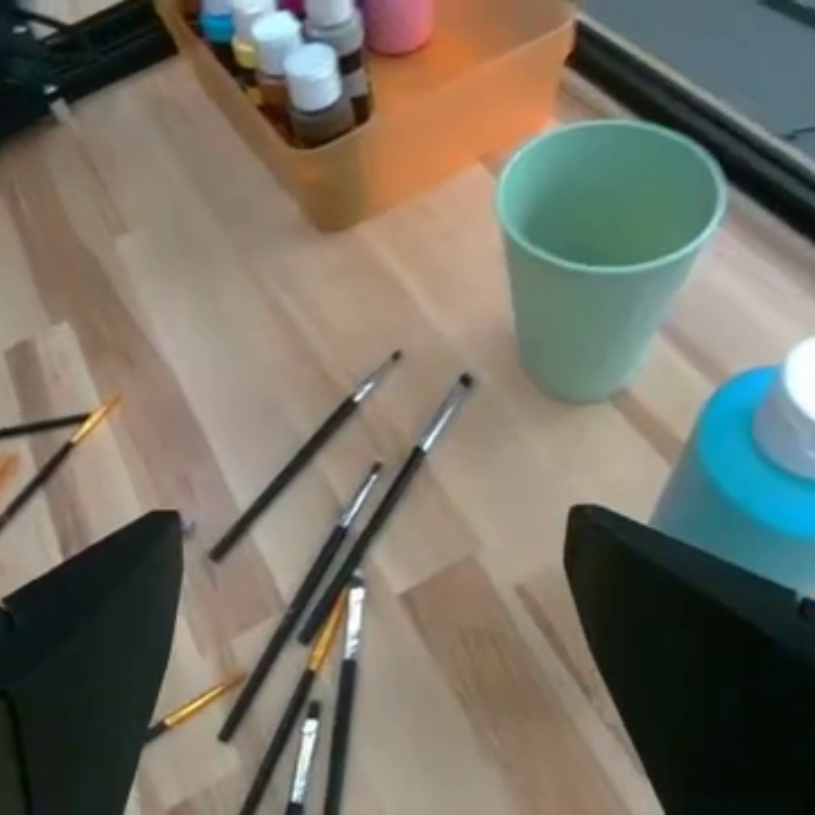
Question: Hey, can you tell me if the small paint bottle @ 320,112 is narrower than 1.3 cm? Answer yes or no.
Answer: No.

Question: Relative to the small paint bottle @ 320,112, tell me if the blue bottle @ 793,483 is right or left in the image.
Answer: Right.

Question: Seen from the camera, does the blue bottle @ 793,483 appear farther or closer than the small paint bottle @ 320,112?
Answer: Closer.

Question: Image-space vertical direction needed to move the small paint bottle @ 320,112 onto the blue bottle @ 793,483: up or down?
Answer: Down.

